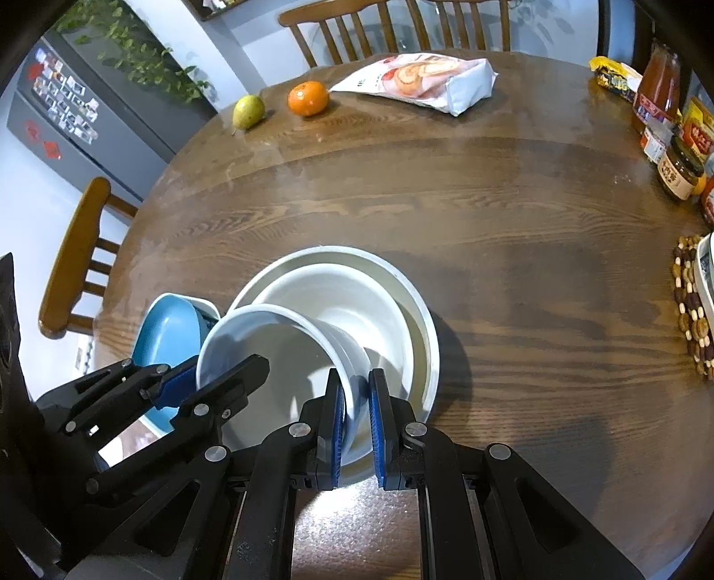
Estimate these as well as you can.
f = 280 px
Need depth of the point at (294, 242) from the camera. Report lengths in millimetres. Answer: 253 mm
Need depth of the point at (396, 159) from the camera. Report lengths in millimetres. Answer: 254 mm
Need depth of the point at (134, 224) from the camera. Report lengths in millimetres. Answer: 430 mm
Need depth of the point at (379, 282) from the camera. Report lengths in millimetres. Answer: 155 mm
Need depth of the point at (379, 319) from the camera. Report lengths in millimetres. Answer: 153 mm
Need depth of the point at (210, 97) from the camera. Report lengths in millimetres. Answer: 959 mm
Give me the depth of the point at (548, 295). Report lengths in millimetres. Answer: 168 mm
